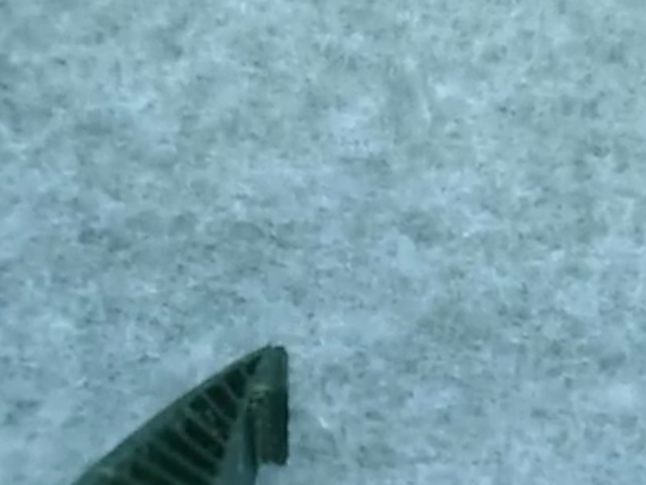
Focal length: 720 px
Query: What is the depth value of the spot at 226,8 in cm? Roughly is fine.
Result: 12
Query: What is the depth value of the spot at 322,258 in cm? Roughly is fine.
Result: 12
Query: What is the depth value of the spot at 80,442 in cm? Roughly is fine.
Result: 12
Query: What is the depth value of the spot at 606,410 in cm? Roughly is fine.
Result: 13
